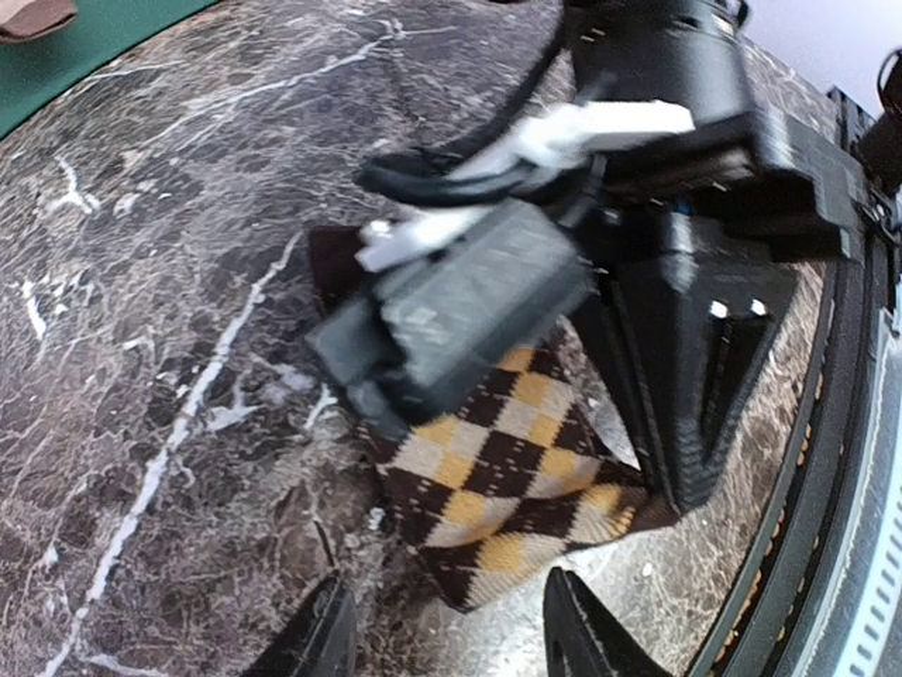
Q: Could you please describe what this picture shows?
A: A black robotic gripper is holding the edge of a patterned piece of knitted fabric on a dark, marbled surface, with another pair of black gripper fingers at the bottom of the view.
Q: How far must I push the gripper forward so the fingertips line up with the argyle sock at pixel 493,487? Reply in plain English.
A: The argyle sock at pixel 493,487 lies ahead of the gripper tips, along the gripper axis, by 2.5 inches.
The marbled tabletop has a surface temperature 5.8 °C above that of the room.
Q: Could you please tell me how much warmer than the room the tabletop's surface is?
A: The tabletop's surface is 5.8 °C warmer than the room.
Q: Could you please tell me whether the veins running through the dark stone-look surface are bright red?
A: No, they are whitish.
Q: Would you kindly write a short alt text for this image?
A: A robot gripper grasps a brown, yellow and cream checked fabric item on a marbled tabletop.
Q: Can you confirm the jaws are lined up with the argyle sock at pixel 493,487 to within 0.5 inches? Write 1 for yes and 0 for no.
A: 0
